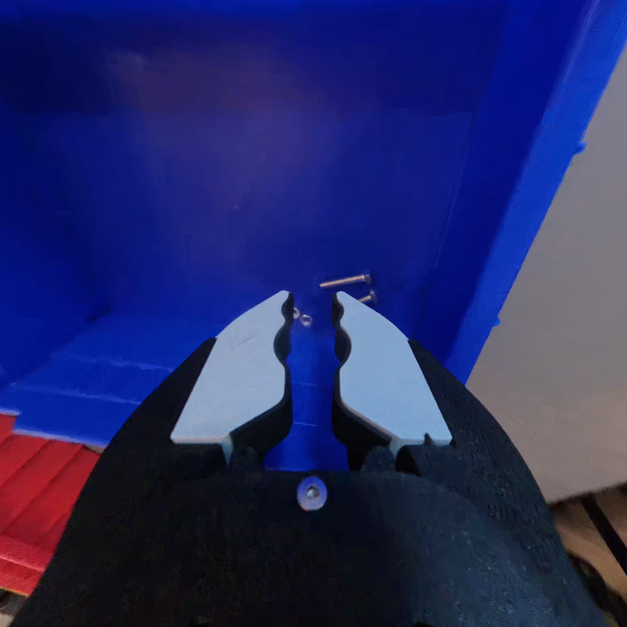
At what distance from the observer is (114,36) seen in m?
0.131

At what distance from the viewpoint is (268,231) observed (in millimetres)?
172

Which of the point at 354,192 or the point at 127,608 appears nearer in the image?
the point at 127,608

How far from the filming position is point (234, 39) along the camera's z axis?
125mm

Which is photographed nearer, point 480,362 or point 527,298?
point 527,298

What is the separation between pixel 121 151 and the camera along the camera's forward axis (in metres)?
0.159

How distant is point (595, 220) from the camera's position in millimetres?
144

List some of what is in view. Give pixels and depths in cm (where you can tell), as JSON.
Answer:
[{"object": "long silver bolt", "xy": [344, 281], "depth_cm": 17.6}, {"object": "shorter bolt", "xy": [368, 298]}, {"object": "blue bin", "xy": [492, 237], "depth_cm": 11.4}]

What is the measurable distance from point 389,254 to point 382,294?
0.029 metres

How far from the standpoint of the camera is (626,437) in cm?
22.4

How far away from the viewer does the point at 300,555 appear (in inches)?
1.67

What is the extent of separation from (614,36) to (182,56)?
6.67 inches

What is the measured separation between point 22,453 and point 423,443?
0.425 metres

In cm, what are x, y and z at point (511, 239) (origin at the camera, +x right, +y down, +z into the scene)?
(8.2, -3.1, 10.9)

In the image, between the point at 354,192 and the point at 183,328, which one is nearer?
the point at 354,192

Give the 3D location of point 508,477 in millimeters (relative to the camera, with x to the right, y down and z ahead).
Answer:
(42, 35, 56)

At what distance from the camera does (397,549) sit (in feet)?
0.141

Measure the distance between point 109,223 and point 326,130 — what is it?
0.161 meters
